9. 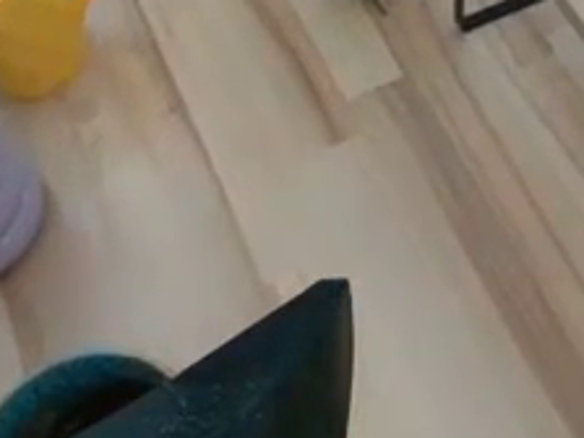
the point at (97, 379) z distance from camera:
402 mm
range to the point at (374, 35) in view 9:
568 mm
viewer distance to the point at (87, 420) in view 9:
427 mm
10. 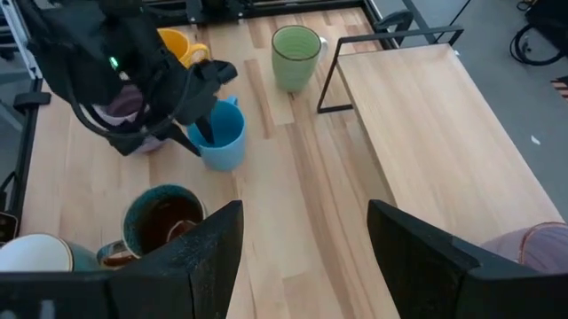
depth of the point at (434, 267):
67 mm
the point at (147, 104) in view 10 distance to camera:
335 mm
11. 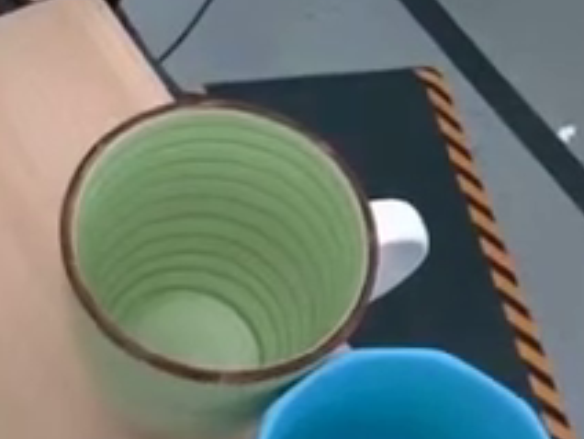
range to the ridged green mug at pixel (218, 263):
311 mm
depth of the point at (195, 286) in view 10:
61 mm
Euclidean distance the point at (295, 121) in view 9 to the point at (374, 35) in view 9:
82 mm
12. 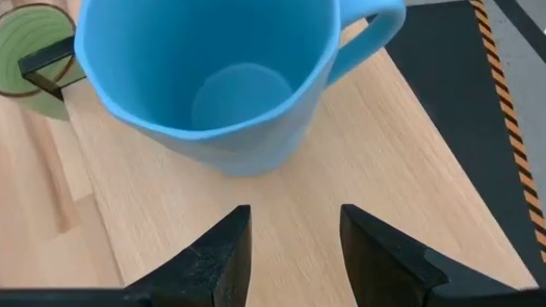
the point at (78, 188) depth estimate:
354 mm
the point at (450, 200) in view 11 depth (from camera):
1633 mm
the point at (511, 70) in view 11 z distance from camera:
1843 mm
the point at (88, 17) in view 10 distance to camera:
240 mm
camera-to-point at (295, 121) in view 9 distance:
552 mm
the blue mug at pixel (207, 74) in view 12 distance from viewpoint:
208 mm
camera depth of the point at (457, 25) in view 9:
557 mm
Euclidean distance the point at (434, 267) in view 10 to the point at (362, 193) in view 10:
449 mm
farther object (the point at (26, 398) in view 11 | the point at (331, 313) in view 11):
the point at (26, 398) in view 11
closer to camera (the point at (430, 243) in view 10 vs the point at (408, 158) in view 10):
the point at (430, 243) in view 10
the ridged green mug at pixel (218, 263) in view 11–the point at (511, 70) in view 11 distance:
1621 mm
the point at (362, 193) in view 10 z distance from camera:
503 mm
